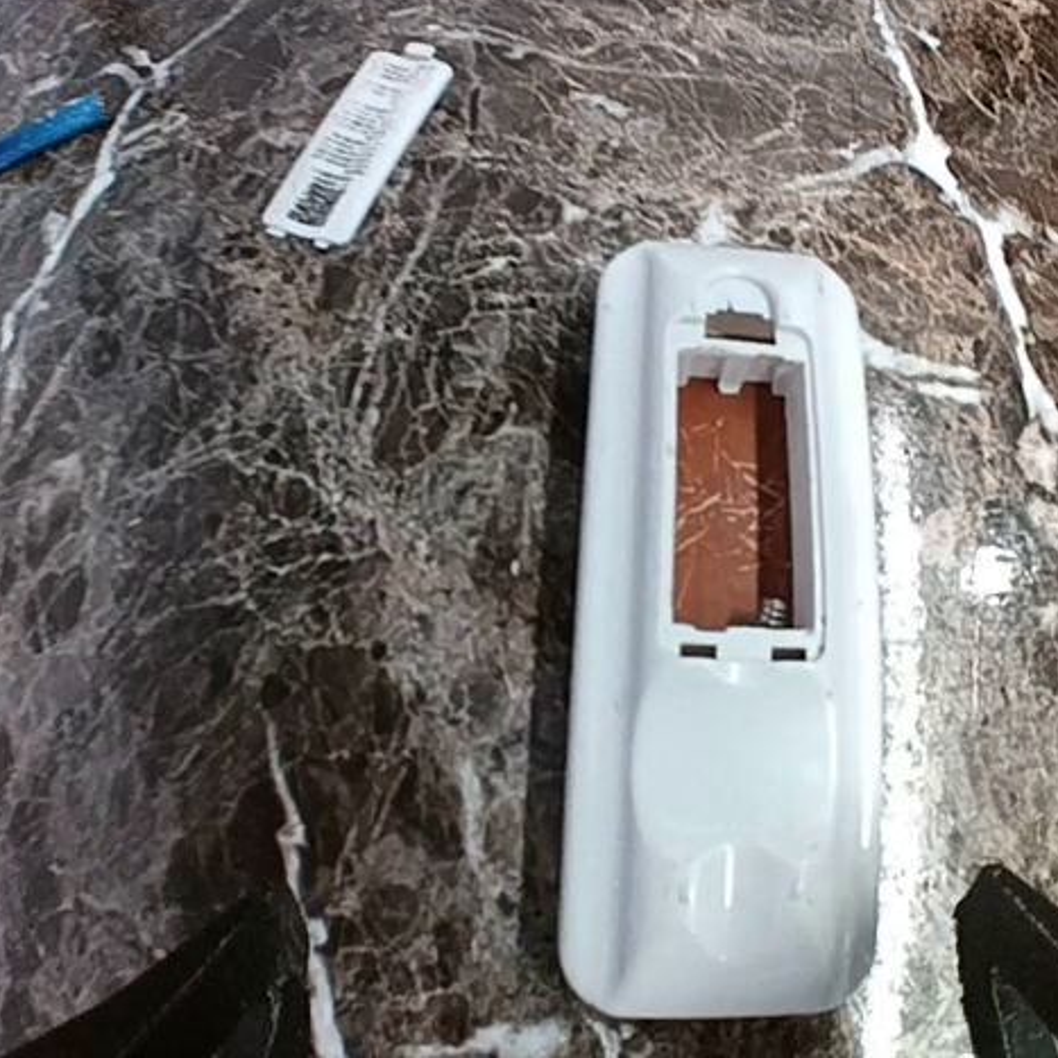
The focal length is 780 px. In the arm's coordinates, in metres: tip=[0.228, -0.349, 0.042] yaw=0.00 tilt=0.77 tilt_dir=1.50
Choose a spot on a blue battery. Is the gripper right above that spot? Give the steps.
Blue battery: at (80, 116)
Spot straight below the gripper: (633, 920)
Gap right in the picture ≈ -0.149 m
Gap up in the picture ≈ 0.180 m
Picture right, in the arm's axes = (cos(yaw), sin(yaw)) = (cos(0.00), sin(0.00)) = (1.000, 0.000)
Picture up, in the arm's axes = (-sin(yaw), cos(yaw)) = (0.000, 1.000)
Move = gap right · picture right + gap up · picture up = -0.149 · (1.000, 0.000) + 0.180 · (0.000, 1.000) = (-0.149, 0.180) m
Goal = tip + move = (0.228, -0.349) + (-0.149, 0.180) = (0.079, -0.169) m
Distance to move = √((-0.149)² + 0.180²) = 0.234 m
Lined up (within 0.02 m)? 0.234 ≥ 0.02, so no
